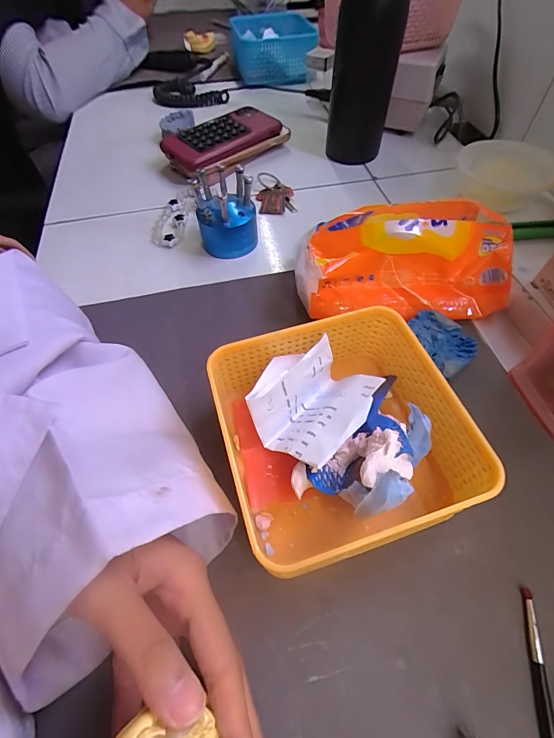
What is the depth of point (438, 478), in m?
0.186
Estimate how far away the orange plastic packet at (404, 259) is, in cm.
30.0
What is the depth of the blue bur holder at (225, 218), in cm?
35.2
